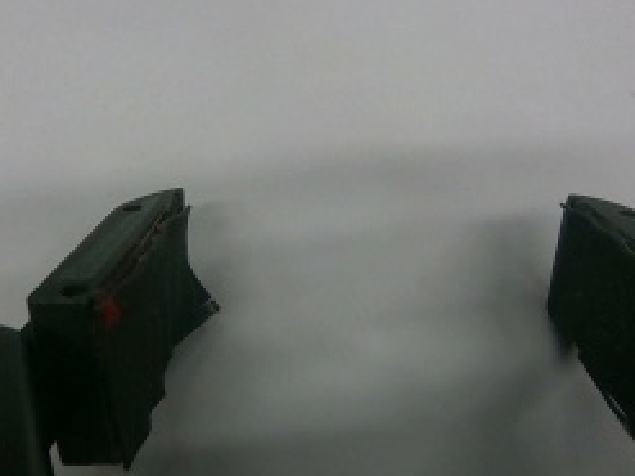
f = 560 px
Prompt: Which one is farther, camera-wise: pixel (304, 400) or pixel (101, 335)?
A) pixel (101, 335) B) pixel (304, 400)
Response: B

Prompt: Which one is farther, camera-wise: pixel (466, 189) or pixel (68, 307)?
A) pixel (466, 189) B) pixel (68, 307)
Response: A

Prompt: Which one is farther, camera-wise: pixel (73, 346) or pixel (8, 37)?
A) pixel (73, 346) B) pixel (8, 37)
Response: B

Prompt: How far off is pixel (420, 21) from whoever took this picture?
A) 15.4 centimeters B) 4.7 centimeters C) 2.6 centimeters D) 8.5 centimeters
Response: A

